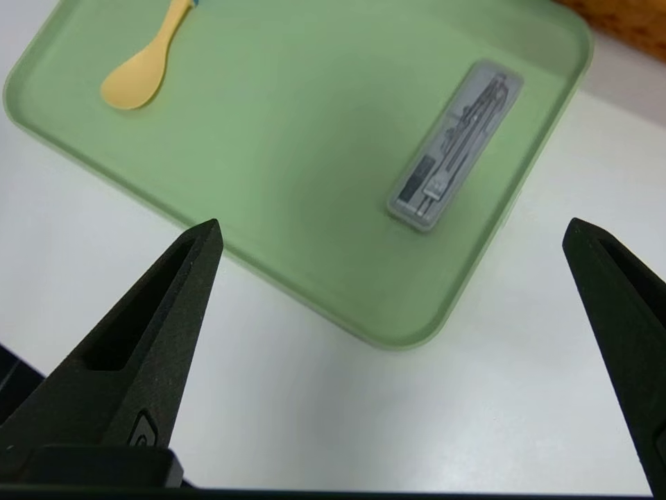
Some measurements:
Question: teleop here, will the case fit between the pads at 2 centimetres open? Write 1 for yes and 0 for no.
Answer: 0

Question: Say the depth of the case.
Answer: 30.7 centimetres

